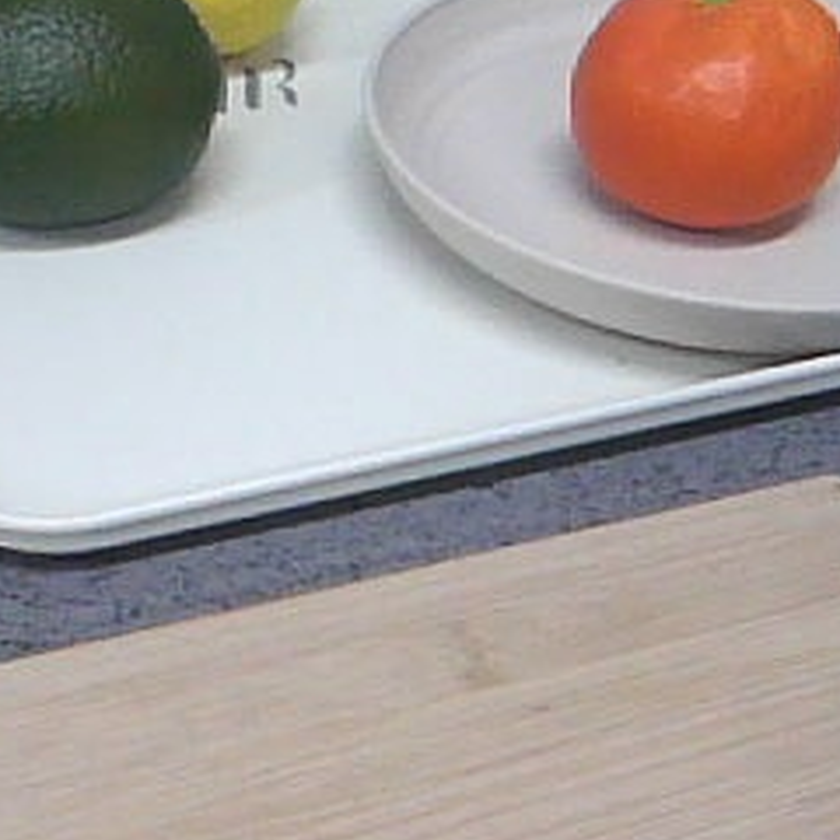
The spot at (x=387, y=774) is 0.015 meters above the counter.
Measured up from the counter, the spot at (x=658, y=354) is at 0.000 meters.
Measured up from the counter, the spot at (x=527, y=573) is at 0.016 meters.
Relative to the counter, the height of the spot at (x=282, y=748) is 0.015 meters.
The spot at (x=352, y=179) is 0.000 meters above the counter.
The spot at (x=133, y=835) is 0.015 meters above the counter.
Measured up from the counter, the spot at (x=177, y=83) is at 0.044 meters.
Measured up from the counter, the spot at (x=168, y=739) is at 0.015 meters.
